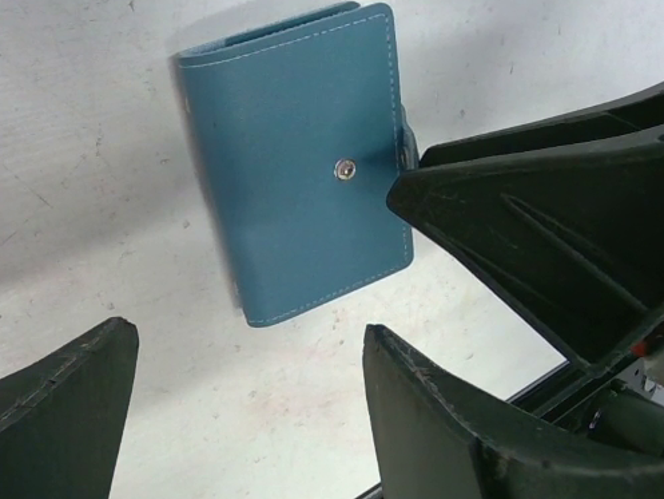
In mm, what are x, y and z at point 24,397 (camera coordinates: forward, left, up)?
(85, 48, -23)

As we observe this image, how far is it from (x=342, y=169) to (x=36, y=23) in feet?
0.367

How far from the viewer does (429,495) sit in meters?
0.089

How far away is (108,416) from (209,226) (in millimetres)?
104

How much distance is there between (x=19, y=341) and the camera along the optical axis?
18.0 centimetres

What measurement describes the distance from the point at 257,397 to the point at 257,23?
6.16 inches

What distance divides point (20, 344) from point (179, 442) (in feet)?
0.279

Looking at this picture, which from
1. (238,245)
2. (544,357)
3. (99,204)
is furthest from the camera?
(544,357)

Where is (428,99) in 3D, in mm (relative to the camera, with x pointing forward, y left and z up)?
(266, -42, 67)

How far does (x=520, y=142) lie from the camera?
201 mm

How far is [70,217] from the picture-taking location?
0.179 m

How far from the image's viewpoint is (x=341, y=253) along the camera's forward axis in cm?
23.5

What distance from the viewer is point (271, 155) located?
202 millimetres

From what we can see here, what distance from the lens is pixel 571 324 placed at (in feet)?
0.580

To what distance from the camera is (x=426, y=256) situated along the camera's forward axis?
0.992 feet

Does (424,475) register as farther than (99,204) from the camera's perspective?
No

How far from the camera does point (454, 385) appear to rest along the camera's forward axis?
3.91 inches

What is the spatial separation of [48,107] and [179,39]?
4.8cm

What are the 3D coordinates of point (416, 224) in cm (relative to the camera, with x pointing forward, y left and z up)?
(19.3, -2.7, 0.8)

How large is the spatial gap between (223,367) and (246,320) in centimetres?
2.5

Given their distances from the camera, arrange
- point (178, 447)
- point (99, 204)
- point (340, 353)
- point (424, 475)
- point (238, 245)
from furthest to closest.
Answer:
point (340, 353), point (178, 447), point (238, 245), point (99, 204), point (424, 475)

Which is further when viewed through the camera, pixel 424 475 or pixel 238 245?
pixel 238 245

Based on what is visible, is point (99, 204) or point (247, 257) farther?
point (247, 257)
